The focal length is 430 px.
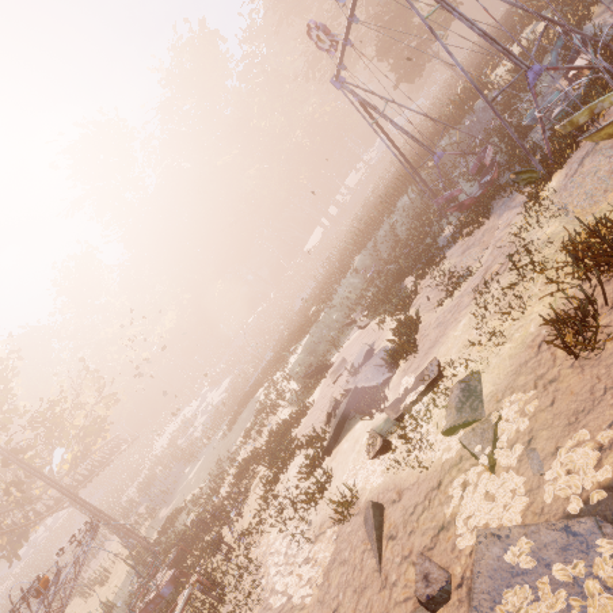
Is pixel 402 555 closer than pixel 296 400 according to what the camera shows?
Yes

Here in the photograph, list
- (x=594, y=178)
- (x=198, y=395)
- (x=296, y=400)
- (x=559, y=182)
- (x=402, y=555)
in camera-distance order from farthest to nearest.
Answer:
(x=198, y=395)
(x=296, y=400)
(x=559, y=182)
(x=594, y=178)
(x=402, y=555)

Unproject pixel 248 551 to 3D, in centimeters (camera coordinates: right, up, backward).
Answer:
(-144, -609, -1026)

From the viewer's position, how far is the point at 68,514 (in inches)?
2889

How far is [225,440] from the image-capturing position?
2810cm

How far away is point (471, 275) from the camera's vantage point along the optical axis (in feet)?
34.5

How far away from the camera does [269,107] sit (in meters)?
63.9

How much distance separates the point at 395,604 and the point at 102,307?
6587 cm

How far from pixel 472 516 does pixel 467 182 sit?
14418mm

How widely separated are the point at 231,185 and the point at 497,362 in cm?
5952

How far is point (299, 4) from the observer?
50.9 m

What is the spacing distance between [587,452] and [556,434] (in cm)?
57

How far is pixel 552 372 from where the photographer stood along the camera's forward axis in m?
5.63

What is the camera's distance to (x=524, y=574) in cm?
385

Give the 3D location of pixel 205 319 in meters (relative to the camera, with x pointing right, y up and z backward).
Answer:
(-17.01, -2.40, -71.77)

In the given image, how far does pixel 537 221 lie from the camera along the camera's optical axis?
9050 mm

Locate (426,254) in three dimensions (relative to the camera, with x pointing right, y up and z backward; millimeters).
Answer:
(4116, 1736, -15429)

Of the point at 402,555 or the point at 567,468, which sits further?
the point at 402,555

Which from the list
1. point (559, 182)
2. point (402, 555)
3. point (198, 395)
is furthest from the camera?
point (198, 395)

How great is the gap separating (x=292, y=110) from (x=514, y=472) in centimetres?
6710

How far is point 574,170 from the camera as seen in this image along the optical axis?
30.1ft

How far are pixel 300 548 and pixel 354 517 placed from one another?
165 cm

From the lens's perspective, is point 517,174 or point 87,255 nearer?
point 517,174
